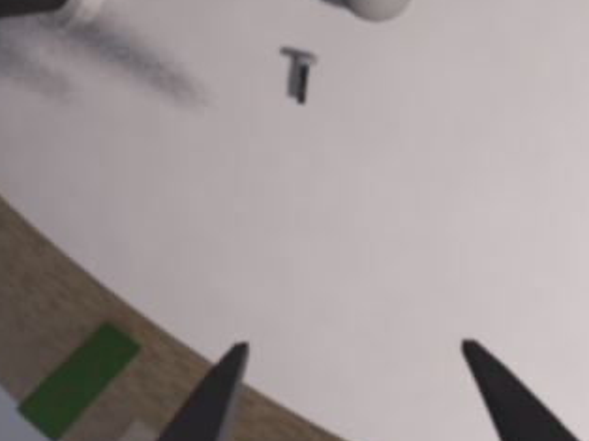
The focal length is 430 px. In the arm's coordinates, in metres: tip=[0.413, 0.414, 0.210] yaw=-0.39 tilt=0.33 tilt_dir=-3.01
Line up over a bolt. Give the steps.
Bolt: pixel (304, 74)
Spot straight below the gripper: (411, 184)
Error right in the picture ≈ -0.067 m
Error up in the picture ≈ 0.068 m
Picture right, in the arm's axes = (cos(yaw), sin(yaw)) = (cos(-0.39), sin(-0.39)) = (0.925, -0.380)
Picture up, in the arm's axes = (-sin(yaw), cos(yaw)) = (0.380, 0.925)
Move = error right × picture right + error up × picture up = -0.067 × (0.925, -0.380) + 0.068 × (0.380, 0.925) = (-0.036, 0.088) m
Goal = tip + move = (0.413, 0.414) + (-0.036, 0.088) = (0.377, 0.502) m
Distance to move = √((-0.036)² + 0.088²) = 0.095 m
Lined up to begin with (within 0.02 m)? 0.095 ≥ 0.02, so no
